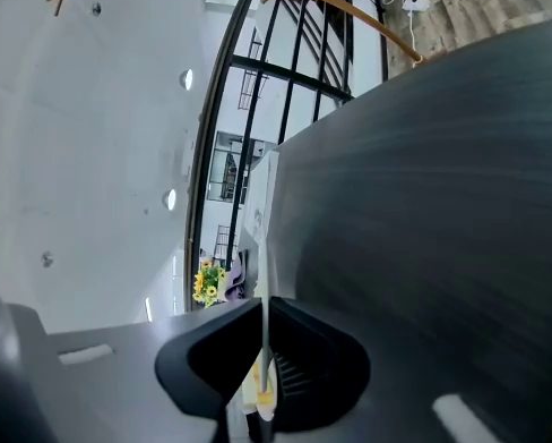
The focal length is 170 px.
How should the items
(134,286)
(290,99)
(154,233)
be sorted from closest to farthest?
1. (290,99)
2. (134,286)
3. (154,233)

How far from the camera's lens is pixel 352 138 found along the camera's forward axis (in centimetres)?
12.2

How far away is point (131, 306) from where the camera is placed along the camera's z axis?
2.151 meters

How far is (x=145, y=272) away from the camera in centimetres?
303.3

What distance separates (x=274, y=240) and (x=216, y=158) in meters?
7.521

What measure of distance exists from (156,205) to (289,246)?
18.904 ft

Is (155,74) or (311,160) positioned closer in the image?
(311,160)

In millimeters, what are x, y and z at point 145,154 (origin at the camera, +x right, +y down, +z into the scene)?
(-3448, -1755, 3654)

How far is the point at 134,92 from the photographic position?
244.7cm

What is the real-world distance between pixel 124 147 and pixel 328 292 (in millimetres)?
4624

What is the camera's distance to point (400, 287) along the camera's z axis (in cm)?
7.5

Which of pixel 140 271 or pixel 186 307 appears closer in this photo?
pixel 186 307

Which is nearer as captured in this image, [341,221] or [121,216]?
[341,221]

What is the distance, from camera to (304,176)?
201mm

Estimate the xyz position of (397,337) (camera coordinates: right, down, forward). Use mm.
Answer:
(66, 63, 73)

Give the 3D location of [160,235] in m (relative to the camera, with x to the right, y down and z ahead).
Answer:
(-3.589, 0.444, 4.681)

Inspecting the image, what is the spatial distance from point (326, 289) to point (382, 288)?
58 mm

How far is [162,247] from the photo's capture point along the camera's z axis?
4.195 m

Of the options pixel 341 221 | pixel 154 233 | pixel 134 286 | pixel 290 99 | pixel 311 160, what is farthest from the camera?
pixel 154 233

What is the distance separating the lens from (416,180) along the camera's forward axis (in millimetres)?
72

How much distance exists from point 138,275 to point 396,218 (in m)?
4.113

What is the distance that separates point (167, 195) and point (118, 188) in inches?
46.18

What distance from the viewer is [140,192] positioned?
12.420 feet
